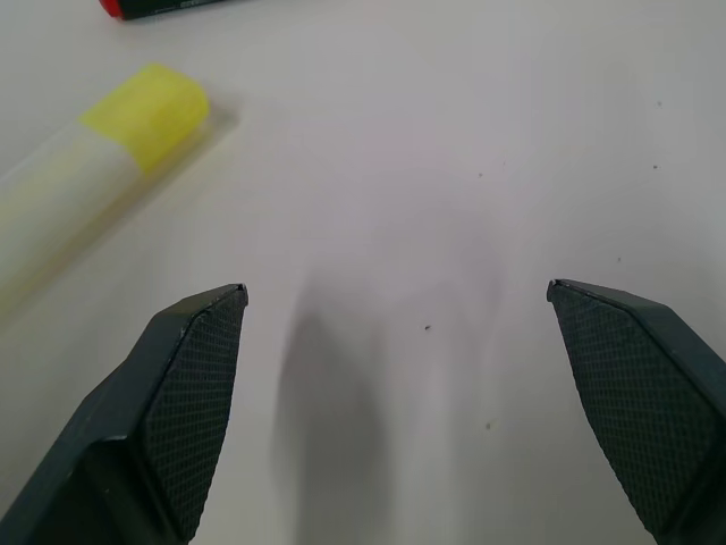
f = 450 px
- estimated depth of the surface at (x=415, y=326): 11.9 cm
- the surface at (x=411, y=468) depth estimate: 10.3 cm
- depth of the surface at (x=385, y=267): 12.5 cm
